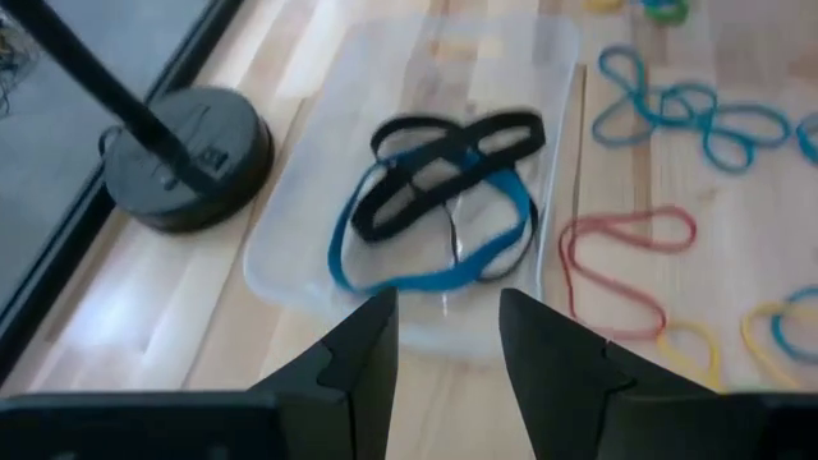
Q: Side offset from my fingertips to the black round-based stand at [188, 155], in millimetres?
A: Left 179 millimetres
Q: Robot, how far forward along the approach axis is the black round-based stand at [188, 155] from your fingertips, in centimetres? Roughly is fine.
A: Approx. 21 centimetres
